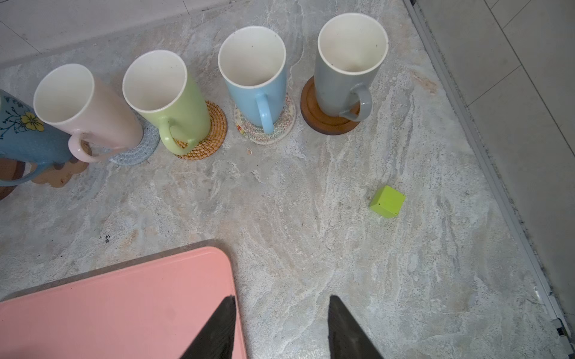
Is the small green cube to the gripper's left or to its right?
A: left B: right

B

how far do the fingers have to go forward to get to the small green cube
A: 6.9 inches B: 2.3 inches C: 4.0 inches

A

